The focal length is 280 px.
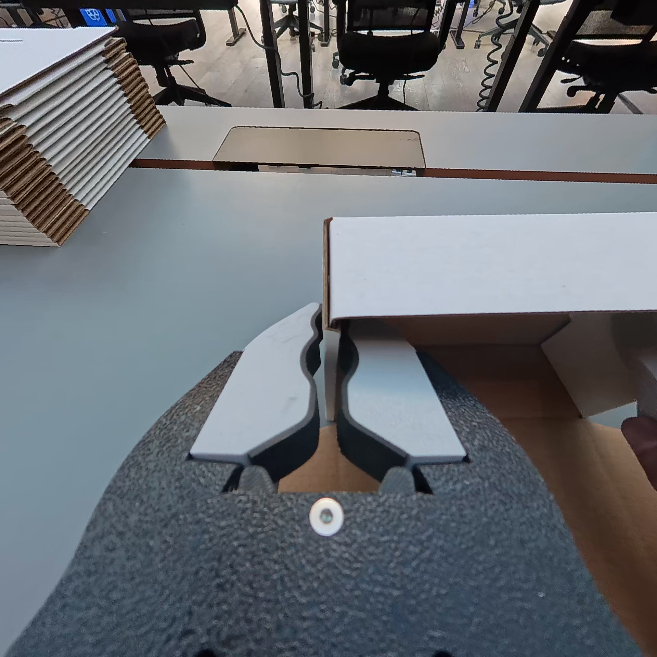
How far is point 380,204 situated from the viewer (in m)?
0.285

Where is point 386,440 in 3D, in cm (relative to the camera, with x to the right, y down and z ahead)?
(1.4, 2.7, 6.6)

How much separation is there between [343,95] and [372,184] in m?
2.630

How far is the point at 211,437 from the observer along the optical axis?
0.219ft

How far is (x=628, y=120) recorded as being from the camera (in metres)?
0.378

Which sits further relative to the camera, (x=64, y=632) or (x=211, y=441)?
(x=211, y=441)

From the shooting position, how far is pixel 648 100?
2.039 metres

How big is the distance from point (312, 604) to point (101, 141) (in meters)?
0.426

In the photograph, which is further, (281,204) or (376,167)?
(376,167)

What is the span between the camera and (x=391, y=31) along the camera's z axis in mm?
2055

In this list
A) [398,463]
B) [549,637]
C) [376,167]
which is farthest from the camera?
[376,167]

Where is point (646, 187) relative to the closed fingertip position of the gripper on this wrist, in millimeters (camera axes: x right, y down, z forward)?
(339, -139, 150)

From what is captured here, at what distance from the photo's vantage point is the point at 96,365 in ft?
0.617

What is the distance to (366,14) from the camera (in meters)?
1.540

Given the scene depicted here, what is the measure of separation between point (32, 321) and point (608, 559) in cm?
38.2

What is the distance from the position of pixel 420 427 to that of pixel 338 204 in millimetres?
264

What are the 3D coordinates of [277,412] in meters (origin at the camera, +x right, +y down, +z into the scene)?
(-0.014, 0.022, 0.073)

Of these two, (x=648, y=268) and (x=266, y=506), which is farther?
(x=648, y=268)

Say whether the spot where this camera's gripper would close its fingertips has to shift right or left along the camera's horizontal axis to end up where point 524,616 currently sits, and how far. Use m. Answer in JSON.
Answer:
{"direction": "right", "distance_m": 0.028}

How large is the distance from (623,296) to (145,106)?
1.665 ft

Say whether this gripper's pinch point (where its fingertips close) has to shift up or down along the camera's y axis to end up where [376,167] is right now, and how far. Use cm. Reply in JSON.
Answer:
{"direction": "up", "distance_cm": 17.9}

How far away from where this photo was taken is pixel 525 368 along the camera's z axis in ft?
0.602

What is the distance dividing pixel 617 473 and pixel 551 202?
256 millimetres

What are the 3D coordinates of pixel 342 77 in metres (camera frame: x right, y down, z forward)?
(0.114, -2.123, 2.332)

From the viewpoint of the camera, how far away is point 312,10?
368.0cm

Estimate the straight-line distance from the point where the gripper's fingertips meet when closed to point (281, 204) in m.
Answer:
0.192

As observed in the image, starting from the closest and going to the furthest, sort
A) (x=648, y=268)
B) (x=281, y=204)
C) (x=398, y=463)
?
(x=398, y=463) → (x=648, y=268) → (x=281, y=204)
